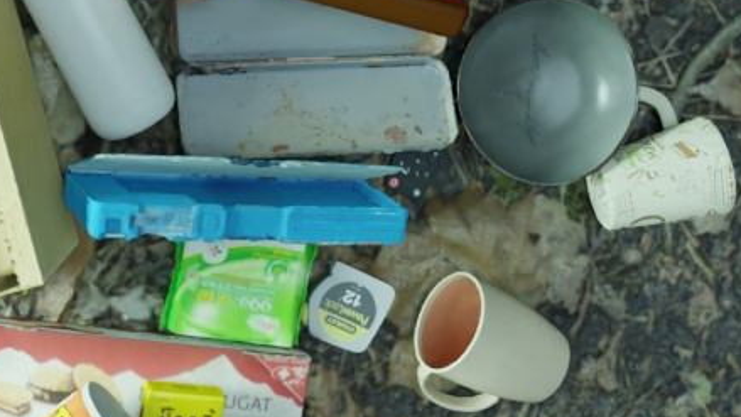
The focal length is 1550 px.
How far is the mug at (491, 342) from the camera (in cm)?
123.5
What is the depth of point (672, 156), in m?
1.212
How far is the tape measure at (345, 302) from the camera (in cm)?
123.2
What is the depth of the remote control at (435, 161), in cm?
123.3
